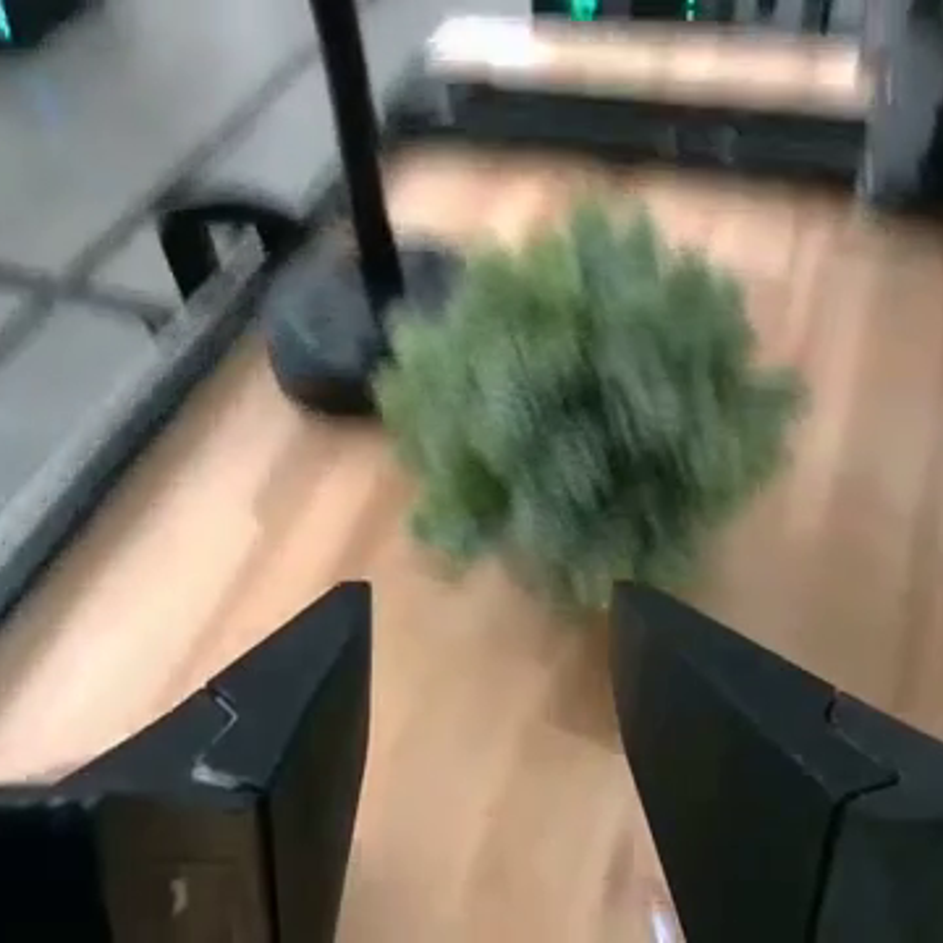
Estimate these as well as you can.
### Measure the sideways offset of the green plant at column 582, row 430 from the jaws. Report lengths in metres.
right: 0.036

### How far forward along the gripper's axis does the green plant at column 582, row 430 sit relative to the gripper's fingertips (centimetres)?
15.5

